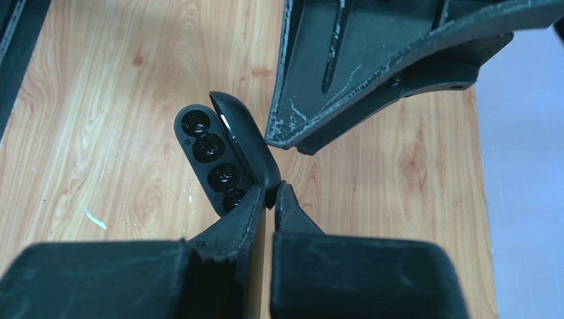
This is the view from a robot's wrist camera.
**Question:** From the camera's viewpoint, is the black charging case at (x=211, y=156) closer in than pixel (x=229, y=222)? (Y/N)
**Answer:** N.

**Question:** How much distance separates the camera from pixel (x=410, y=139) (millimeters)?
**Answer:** 479

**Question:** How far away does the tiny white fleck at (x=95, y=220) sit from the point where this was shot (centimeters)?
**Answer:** 32.4

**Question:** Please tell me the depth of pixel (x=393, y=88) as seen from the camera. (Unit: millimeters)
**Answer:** 178

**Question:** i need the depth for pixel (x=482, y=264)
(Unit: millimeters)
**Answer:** 464

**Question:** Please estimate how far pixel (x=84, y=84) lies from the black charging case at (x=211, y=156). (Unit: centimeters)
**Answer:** 31.0

